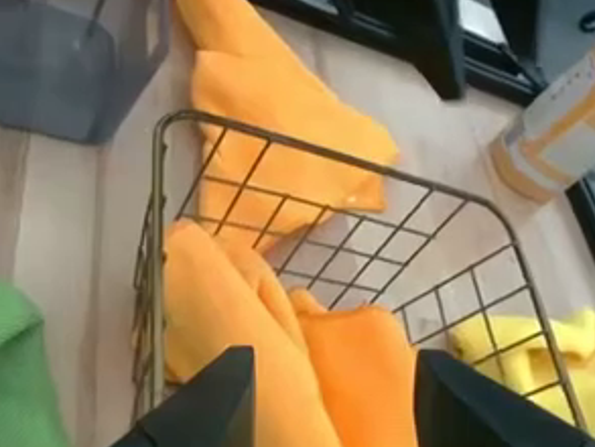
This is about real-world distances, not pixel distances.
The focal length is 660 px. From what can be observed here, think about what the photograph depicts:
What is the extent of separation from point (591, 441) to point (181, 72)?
46.7cm

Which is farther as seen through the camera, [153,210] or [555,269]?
[555,269]

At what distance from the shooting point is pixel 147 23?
419 mm

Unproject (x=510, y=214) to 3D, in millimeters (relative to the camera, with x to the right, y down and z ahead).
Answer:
(198, -8, 621)

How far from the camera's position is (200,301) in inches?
12.32

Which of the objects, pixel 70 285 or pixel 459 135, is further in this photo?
pixel 459 135

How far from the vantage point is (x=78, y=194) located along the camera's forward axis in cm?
39.6

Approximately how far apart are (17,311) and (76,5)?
262 mm

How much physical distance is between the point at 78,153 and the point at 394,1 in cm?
21.8

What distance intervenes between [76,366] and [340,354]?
141 mm

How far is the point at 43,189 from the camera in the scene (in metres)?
0.384

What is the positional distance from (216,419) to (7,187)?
1.114 feet

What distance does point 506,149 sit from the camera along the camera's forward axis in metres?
0.641

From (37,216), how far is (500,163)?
444 millimetres

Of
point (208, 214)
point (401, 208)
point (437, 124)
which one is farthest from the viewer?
point (437, 124)

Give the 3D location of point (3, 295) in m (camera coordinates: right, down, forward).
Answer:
(-0.143, 0.035, 0.313)

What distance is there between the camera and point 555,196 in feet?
2.133

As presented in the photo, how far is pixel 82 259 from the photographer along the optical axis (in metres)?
0.371

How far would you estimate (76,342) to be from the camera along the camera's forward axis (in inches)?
13.45

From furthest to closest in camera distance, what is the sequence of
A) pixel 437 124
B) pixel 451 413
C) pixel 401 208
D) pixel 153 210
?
pixel 437 124, pixel 401 208, pixel 153 210, pixel 451 413

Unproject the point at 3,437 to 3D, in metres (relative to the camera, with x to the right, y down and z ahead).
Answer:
(-0.131, 0.095, 0.282)

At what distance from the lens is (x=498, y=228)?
598 mm

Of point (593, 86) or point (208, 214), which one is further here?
point (593, 86)
